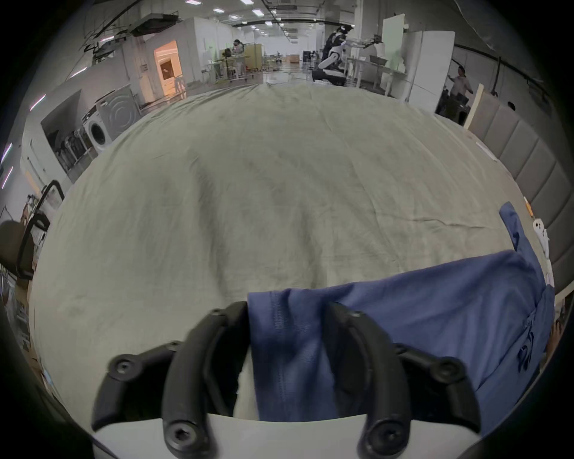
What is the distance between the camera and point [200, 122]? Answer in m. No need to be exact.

0.31

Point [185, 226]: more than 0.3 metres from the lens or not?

No.

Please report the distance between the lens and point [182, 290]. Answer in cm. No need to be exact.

13

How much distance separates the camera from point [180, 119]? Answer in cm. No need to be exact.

38

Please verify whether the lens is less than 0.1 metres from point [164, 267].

No.

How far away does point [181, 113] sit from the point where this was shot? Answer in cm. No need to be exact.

44

